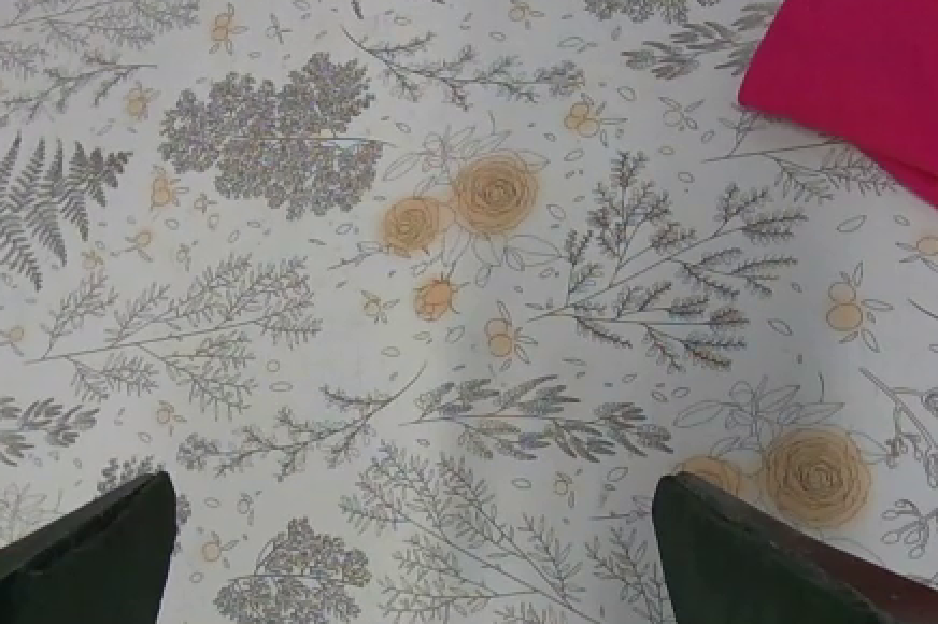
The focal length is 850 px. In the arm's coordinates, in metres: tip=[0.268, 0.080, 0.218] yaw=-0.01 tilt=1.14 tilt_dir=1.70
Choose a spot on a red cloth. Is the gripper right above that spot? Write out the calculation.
Red cloth: at (932, 41)
Where the gripper would land: (576, 548)
Gap right in the picture ≈ 0.152 m
Gap up in the picture ≈ 0.193 m
Picture right, in the arm's axes = (cos(yaw), sin(yaw)) = (cos(-0.01), sin(-0.01)) = (1.000, -0.010)
Picture up, in the arm's axes = (-sin(yaw), cos(yaw)) = (0.010, 1.000)
Move = gap right · picture right + gap up · picture up = 0.152 · (1.000, -0.010) + 0.193 · (0.010, 1.000) = (0.154, 0.191) m
New position = tip + move = (0.268, 0.080) + (0.154, 0.191) = (0.422, 0.271) m
Length of the move = √(0.154² + 0.191²) = 0.245 m
Lined up (within 0.02 m)? 0.245 ≥ 0.02, so no
